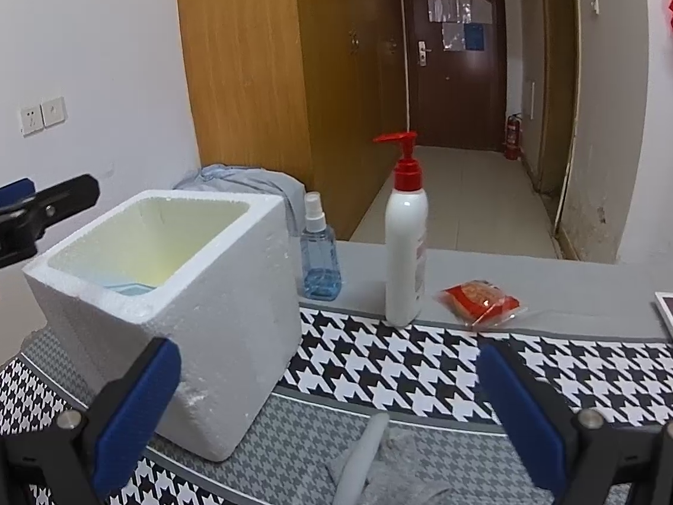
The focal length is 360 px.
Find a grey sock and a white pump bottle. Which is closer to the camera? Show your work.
Grey sock: at (396, 492), depth: about 18.8 cm
White pump bottle: at (407, 243), depth: about 33.4 cm
Depths: 18.8 < 33.4
Closer to the camera: grey sock
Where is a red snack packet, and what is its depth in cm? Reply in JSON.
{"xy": [482, 302], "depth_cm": 36.5}
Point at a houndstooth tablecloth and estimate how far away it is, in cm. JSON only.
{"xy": [388, 374], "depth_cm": 32.6}
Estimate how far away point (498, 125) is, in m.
3.338
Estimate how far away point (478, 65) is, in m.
3.133
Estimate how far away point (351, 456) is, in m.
0.237
